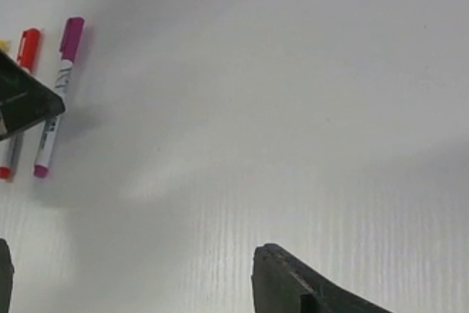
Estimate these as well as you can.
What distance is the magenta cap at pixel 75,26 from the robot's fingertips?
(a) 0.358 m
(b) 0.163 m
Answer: (a) 0.358 m
